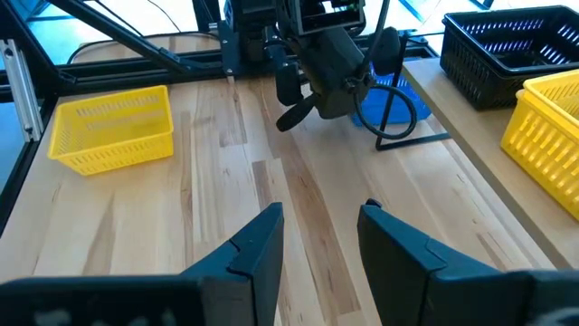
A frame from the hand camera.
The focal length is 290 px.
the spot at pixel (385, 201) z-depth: 16.1in.
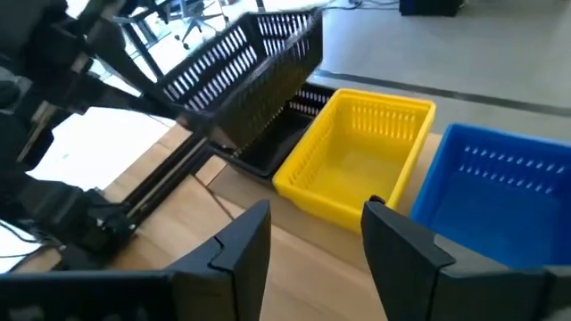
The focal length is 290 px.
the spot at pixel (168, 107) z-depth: 10.9in.
